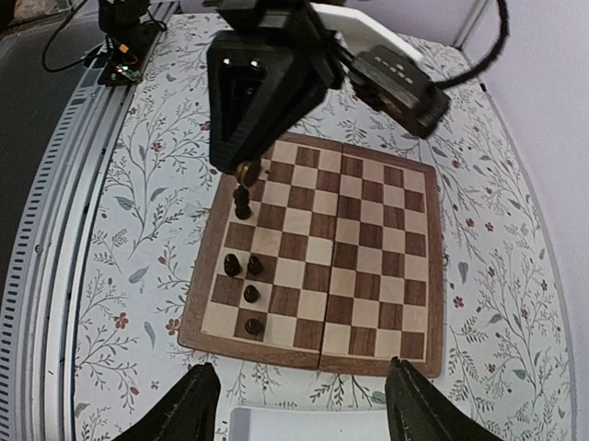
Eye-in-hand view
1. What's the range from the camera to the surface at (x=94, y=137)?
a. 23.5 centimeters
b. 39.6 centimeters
b
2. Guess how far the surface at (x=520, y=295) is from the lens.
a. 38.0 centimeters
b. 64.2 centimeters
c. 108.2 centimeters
a
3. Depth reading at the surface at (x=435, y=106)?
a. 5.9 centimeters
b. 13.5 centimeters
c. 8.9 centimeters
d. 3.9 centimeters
b
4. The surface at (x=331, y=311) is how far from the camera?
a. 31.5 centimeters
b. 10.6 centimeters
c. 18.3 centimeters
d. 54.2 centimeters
a
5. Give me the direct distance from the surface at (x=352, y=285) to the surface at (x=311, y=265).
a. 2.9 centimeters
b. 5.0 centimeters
b
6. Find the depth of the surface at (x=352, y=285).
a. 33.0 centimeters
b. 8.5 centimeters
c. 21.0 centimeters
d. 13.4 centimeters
a
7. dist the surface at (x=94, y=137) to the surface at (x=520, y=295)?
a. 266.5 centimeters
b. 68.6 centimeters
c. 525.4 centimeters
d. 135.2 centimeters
b
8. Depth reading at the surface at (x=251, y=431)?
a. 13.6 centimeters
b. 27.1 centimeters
b
